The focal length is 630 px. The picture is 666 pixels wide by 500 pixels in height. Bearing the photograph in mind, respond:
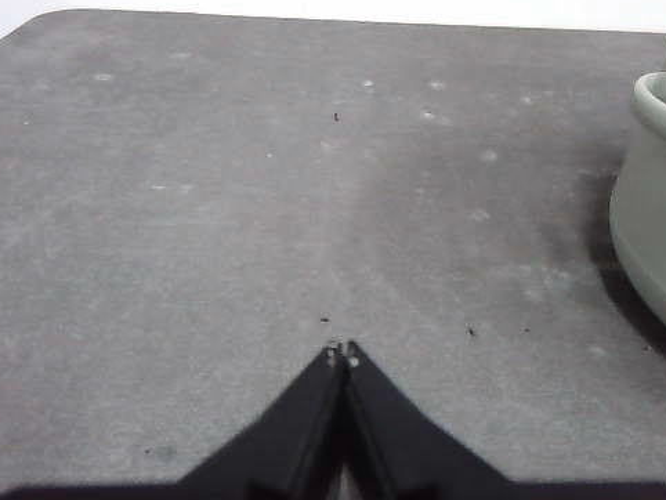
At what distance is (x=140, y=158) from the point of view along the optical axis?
1.442 ft

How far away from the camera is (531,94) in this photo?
0.565m

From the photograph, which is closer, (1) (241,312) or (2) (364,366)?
(2) (364,366)

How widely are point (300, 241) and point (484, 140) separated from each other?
19.9 centimetres

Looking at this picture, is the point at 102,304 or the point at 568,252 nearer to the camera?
the point at 102,304

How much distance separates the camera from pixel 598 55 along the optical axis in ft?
2.145

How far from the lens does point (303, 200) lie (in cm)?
40.4

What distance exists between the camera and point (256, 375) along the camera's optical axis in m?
0.281

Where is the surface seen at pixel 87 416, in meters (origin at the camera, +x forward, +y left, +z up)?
(0.260, 0.100, -0.068)

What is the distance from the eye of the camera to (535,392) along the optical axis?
0.915ft

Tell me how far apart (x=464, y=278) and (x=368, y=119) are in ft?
0.697

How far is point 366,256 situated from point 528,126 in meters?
0.232

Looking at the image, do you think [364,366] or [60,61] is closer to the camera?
[364,366]

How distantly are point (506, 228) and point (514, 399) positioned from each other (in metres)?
0.139

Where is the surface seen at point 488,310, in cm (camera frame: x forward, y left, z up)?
(32.3, -8.0, -3.1)

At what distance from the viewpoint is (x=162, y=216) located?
1.250 ft

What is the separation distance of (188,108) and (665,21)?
59.2 centimetres

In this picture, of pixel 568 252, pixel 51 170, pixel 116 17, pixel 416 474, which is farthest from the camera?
pixel 116 17

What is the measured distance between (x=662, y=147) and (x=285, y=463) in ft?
0.771

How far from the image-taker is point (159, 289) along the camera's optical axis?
32.6 cm

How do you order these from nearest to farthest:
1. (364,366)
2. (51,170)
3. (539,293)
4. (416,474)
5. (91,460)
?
(416,474) → (364,366) → (91,460) → (539,293) → (51,170)

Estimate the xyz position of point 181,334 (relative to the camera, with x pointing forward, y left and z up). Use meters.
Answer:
(0.300, 0.072, -0.040)

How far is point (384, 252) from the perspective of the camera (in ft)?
1.186
